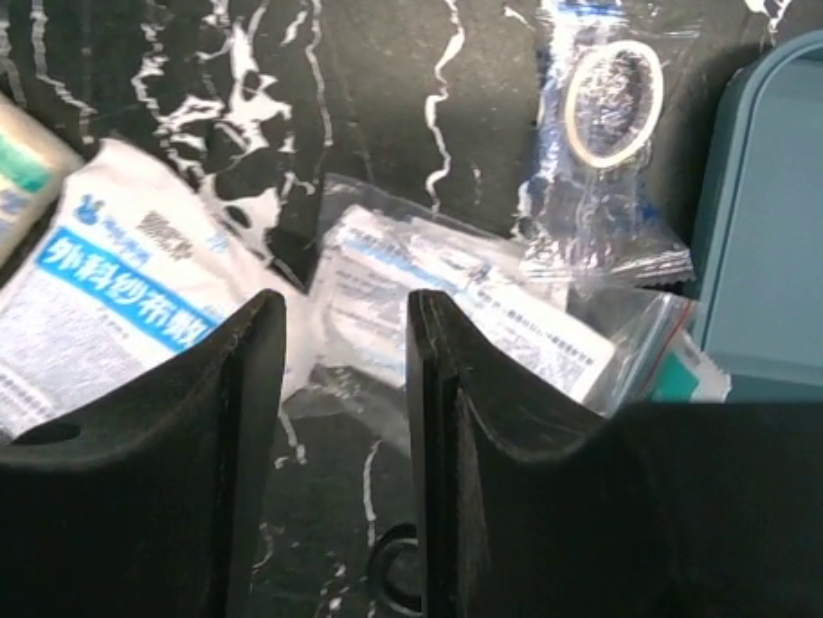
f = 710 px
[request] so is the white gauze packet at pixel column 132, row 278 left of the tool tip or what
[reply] yes
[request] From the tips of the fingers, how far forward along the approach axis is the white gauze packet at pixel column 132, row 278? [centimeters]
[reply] around 4.5 cm
